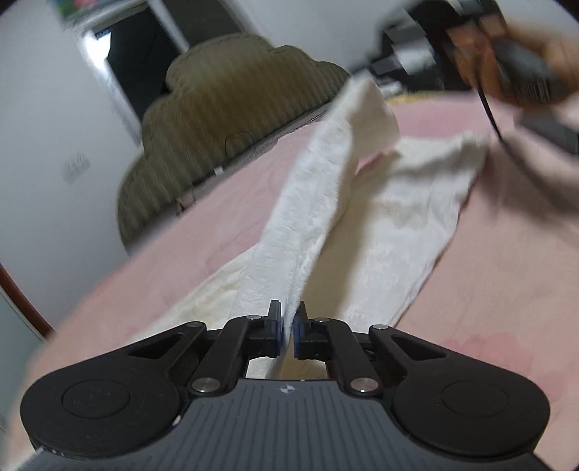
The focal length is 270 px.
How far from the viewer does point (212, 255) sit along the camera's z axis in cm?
37.7

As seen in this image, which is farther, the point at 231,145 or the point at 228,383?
the point at 231,145

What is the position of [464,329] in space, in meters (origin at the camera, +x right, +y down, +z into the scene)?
(0.096, 0.046, 0.118)

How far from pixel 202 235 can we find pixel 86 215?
3.704 feet

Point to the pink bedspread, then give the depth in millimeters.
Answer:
[507, 297], 115 millimeters

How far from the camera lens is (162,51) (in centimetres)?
125.1

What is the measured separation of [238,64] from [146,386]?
1.788 m

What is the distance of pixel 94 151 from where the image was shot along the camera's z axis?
112.8 cm

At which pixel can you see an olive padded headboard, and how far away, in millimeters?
[224,120], 1425 millimeters

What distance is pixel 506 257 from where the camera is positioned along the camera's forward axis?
13.4 cm

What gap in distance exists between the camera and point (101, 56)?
1.050 m

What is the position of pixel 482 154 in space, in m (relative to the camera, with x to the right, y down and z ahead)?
(0.205, -0.093, 0.219)

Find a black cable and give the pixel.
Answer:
(489,109)

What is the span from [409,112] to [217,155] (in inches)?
46.03

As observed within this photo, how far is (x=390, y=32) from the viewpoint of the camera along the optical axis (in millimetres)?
180

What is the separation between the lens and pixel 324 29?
171.6cm

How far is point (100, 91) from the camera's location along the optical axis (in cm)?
108.4

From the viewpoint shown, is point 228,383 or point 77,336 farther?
point 77,336

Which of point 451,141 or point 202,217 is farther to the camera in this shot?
point 202,217

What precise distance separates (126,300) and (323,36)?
2270mm
